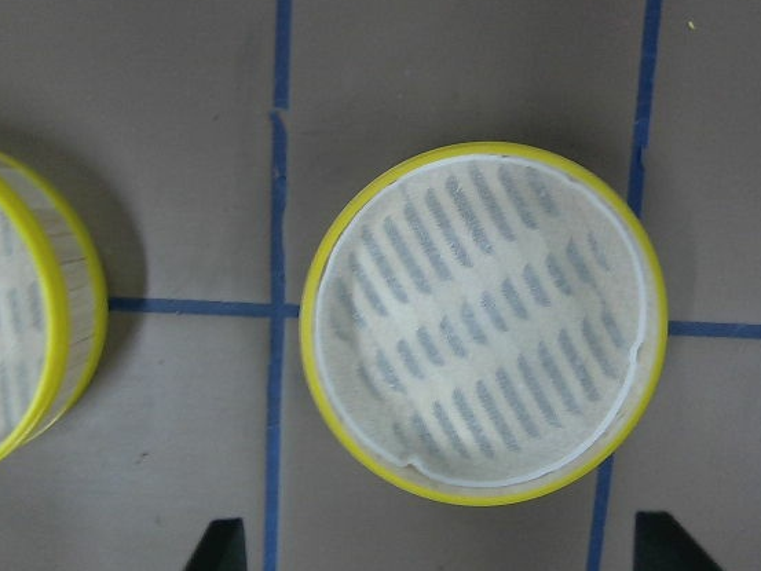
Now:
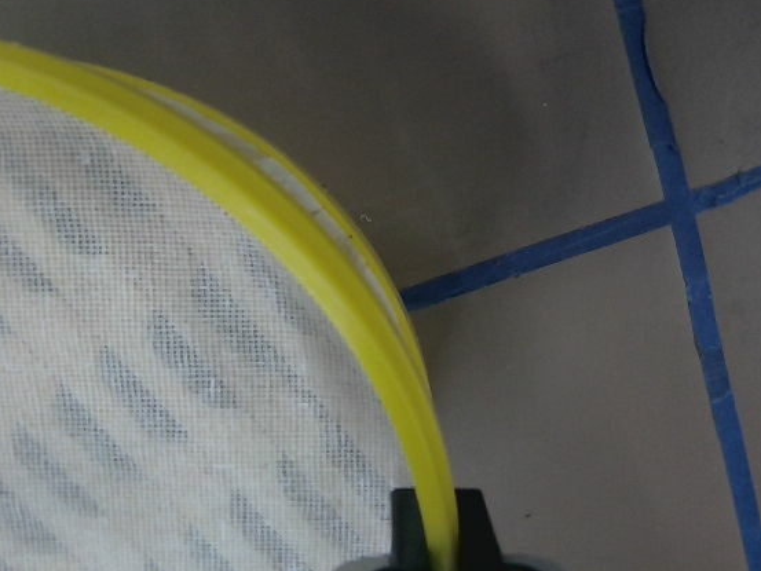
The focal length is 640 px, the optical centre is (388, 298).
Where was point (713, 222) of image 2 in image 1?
[294, 325]
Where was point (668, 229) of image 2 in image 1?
[269, 320]
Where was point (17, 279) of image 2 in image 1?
out of view
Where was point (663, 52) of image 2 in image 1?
[290, 227]
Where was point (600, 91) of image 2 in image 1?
[251, 233]
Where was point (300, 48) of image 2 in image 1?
[102, 153]
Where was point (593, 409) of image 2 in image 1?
[201, 405]
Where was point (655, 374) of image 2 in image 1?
[241, 398]
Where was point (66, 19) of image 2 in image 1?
out of view
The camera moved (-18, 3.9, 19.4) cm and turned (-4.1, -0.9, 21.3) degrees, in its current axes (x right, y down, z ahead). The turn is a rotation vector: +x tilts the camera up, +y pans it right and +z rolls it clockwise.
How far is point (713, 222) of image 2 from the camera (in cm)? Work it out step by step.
Same point in image 1: (294, 325)
Lens distortion: small
Without the rotation = (294, 325) rotated by (4.1, 0.9, -21.3) degrees = (312, 311)
Disparity in x = 312 - 713 = -401 px
Pixels from centre = 312 - 388 = -76 px
Depth = (focal length × move right - pixels from centre × move ahead) / disparity = (640 × (-18) - (-76) × 19.4) / (-401) = (-11520 - (-1474.4)) / (-401) = -10045.6 / (-401) = 25.1 cm
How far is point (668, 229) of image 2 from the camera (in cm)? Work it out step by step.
Same point in image 1: (269, 320)
Lens distortion: small
Without the rotation = (269, 320) rotated by (4.1, 0.9, -21.3) degrees = (287, 315)
Disparity in x = 287 - 668 = -381 px
Pixels from centre = 287 - 388 = -101 px
Depth = (focal length × move right - pixels from centre × move ahead) / disparity = (640 × (-18) - (-101) × 19.4) / (-381) = (-11520 - (-1959.4)) / (-381) = -9560.6 / (-381) = 25.1 cm
